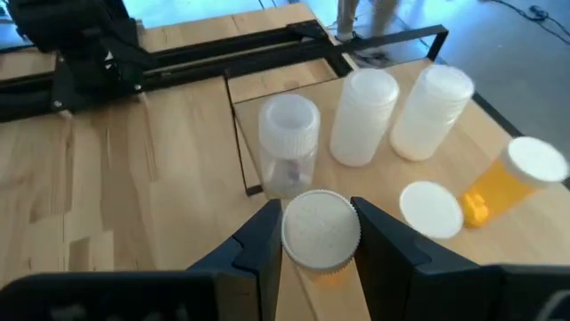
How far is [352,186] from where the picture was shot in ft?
0.63

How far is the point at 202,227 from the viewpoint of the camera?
0.33 m

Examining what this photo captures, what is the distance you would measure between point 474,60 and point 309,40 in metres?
1.92

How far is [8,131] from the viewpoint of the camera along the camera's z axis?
15.53 inches

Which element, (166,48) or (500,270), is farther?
(166,48)

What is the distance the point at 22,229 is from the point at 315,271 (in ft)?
1.26

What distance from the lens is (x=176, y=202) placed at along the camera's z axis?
1.126 ft

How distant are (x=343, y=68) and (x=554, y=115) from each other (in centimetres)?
187.3

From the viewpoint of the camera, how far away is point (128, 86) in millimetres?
421

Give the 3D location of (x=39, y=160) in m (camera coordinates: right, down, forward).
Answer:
(-0.327, 0.000, 0.370)

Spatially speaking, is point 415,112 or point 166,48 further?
point 166,48

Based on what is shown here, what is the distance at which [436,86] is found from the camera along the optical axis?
0.17m

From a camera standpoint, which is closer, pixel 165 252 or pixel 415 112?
pixel 415 112

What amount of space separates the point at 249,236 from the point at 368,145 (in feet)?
0.42

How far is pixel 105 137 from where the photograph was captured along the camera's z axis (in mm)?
395

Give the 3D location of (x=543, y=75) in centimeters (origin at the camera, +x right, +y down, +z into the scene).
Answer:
(165.3, -55.6, 186.5)

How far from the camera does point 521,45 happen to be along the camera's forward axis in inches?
80.43
